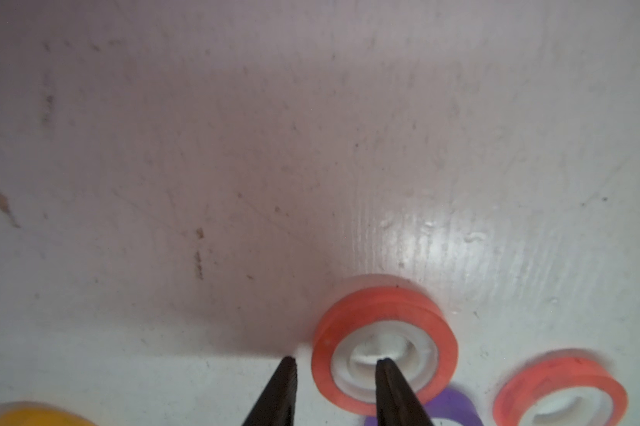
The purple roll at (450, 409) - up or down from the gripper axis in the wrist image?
down
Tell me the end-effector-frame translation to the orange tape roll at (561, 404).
right by 10.2 centimetres / down by 3.0 centimetres / forward by 0.7 centimetres
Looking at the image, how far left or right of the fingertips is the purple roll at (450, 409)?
right by 5.0 centimetres
